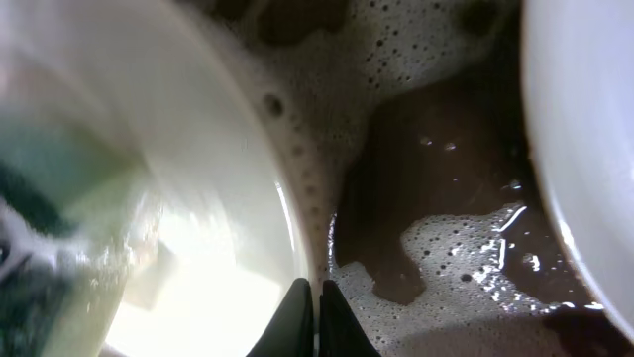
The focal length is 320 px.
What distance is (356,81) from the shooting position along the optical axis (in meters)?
0.07

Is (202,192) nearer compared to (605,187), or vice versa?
(605,187)

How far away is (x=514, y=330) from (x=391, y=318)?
0.104 feet

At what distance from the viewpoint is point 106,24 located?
0.299 feet

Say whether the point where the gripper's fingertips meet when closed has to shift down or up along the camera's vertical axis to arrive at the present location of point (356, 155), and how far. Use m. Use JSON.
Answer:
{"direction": "up", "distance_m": 0.040}

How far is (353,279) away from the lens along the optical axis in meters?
0.09

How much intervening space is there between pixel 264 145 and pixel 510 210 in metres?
0.06

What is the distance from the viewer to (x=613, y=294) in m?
0.07

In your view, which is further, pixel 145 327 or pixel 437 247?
pixel 145 327

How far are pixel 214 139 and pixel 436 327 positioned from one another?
0.08 m

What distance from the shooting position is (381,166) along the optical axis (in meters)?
0.08

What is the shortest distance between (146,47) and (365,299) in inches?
3.80

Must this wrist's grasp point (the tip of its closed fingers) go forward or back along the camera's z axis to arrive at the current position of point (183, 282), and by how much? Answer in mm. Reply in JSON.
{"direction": "forward", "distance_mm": 21}

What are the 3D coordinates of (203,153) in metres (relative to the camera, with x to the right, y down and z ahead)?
(-0.033, -0.007, 0.097)

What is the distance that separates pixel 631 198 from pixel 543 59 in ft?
0.11

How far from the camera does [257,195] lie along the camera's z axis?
0.10m

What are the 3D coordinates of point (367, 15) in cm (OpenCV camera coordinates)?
(1.1, -3.5, 6.9)

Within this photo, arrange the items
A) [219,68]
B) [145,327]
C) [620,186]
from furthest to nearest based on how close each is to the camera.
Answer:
[145,327] > [219,68] > [620,186]

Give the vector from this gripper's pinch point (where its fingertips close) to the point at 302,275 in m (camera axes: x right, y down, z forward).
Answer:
(-0.003, -0.005, 0.005)

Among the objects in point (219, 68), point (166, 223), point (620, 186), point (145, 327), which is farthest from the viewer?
point (145, 327)

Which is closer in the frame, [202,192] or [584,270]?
[584,270]

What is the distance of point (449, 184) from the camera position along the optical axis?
7.6cm

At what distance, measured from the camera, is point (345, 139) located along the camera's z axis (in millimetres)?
81

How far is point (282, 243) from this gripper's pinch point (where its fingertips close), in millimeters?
18

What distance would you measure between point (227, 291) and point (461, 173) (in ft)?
0.28

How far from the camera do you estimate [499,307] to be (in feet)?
0.27

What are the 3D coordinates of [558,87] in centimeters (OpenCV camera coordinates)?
(4.8, -1.8, 6.3)
